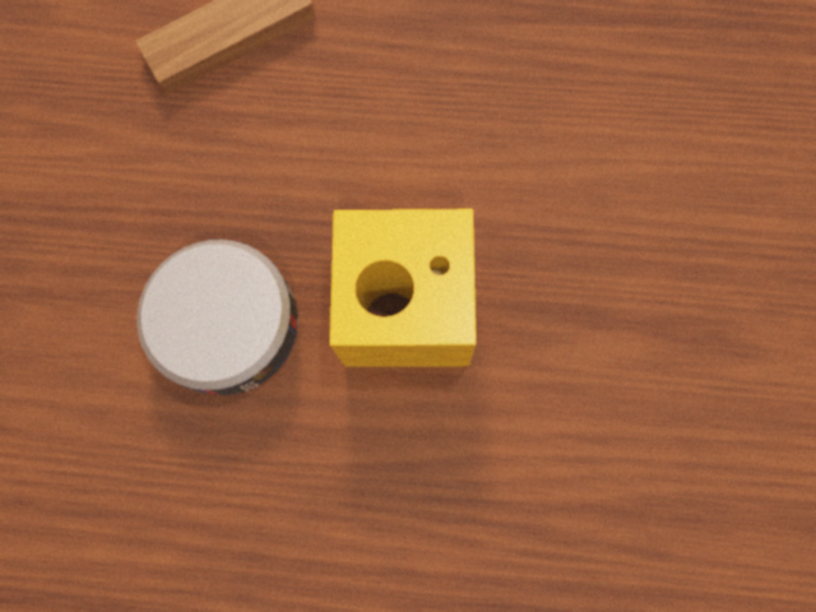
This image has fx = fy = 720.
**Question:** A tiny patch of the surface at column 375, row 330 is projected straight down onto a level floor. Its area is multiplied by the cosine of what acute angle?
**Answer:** 0 deg.

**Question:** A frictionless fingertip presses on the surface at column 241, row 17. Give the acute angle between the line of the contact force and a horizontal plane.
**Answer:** 90 deg.

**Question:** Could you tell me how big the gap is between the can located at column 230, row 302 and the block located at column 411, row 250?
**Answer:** 28 mm.

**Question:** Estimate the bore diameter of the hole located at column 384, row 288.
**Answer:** 30 mm.

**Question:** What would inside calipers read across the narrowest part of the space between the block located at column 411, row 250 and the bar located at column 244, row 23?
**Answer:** 152 mm.

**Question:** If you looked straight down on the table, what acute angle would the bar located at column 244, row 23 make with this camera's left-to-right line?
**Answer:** 30 deg.

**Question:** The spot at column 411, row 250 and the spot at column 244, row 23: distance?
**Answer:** 207 mm.

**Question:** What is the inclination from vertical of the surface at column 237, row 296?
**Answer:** 90 deg.

